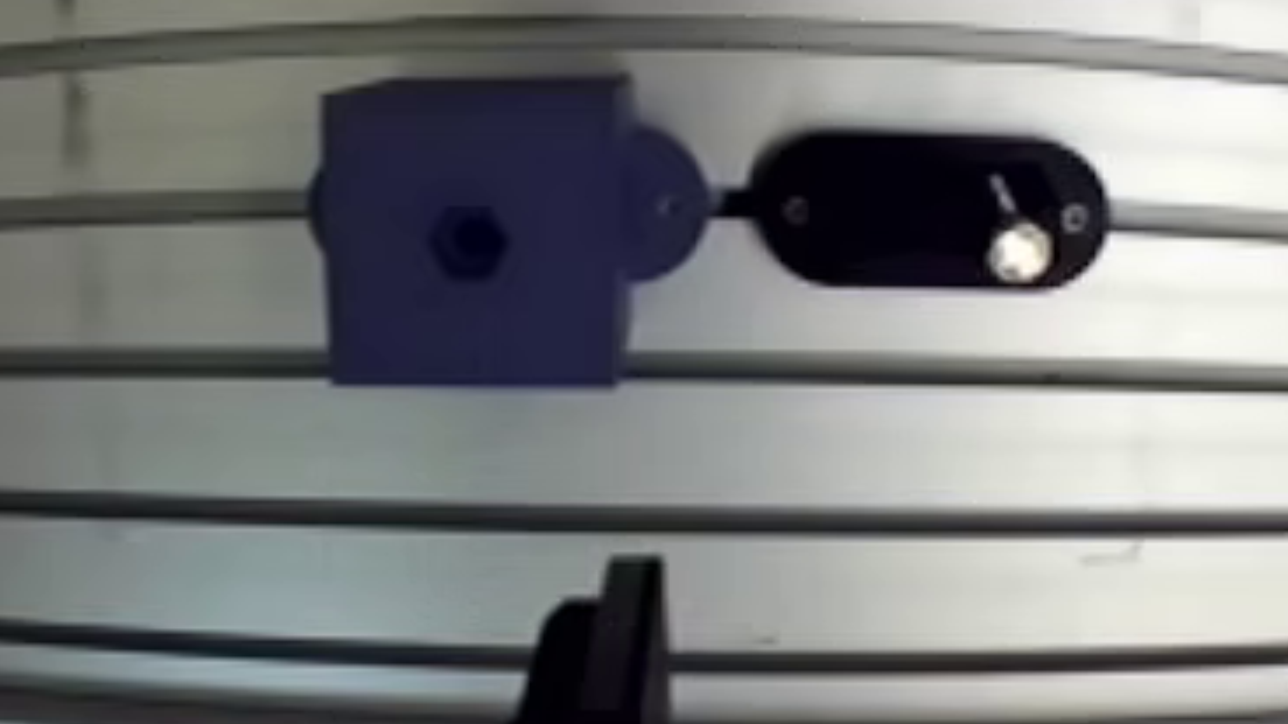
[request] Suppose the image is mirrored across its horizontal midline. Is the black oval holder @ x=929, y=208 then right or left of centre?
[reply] right
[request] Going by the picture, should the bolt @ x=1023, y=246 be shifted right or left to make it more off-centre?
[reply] right
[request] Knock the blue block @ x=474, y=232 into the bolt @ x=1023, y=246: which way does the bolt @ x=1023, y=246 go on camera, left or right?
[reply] right
